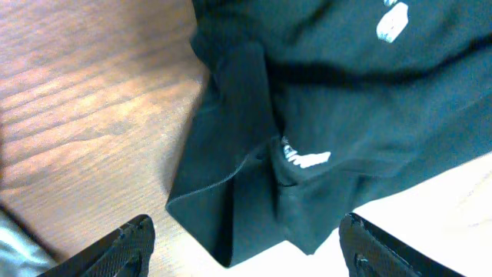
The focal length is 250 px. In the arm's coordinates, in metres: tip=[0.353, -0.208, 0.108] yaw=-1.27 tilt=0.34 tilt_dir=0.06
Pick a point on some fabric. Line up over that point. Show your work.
Fabric: at (344, 111)
Where the gripper would land: (236, 170)
Offset right in the picture ≈ 0.080 m
Offset up in the picture ≈ 0.043 m
Picture right, in the arm's axes = (cos(yaw), sin(yaw)) = (cos(-1.27), sin(-1.27)) = (0.296, -0.955)
Picture up, in the arm's axes = (-sin(yaw), cos(yaw)) = (0.955, 0.296)
Move = offset right · picture right + offset up · picture up = 0.080 · (0.296, -0.955) + 0.043 · (0.955, 0.296) = (0.065, -0.064) m
New position = tip + move = (0.353, -0.208) + (0.065, -0.064) = (0.418, -0.272) m
Length of the move = √(0.065² + (-0.064)²) = 0.091 m
Already lined up (within 0.02 m)? 0.091 ≥ 0.02, so no
